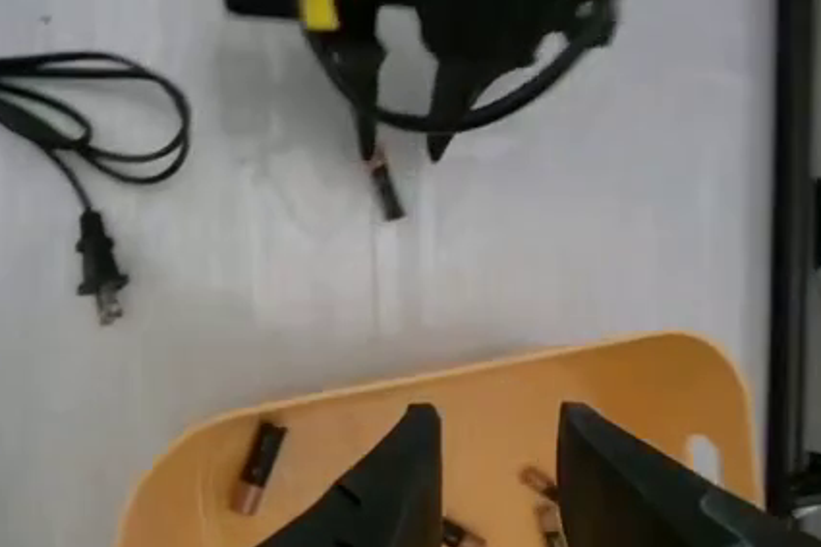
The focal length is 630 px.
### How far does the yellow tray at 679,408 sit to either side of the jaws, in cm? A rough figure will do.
Just about 11 cm to the right.

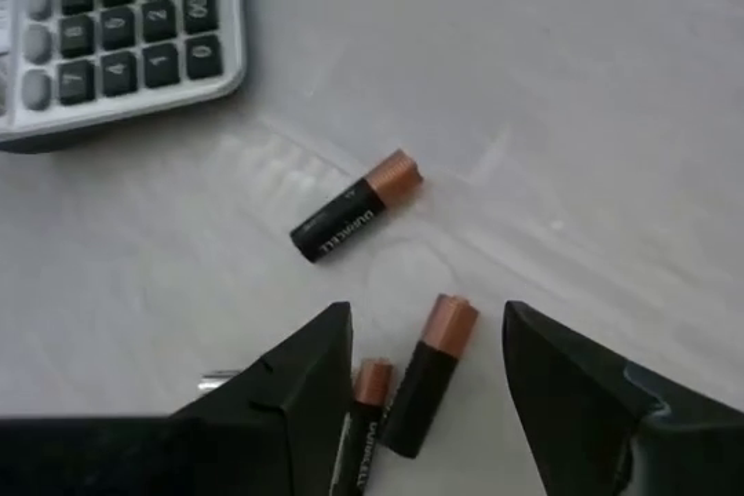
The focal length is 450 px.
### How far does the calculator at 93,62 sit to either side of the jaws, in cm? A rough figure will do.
Just about 13 cm to the left.

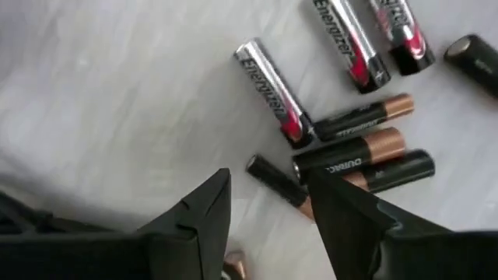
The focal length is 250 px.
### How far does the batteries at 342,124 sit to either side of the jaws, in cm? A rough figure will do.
Just about 3 cm to the right.

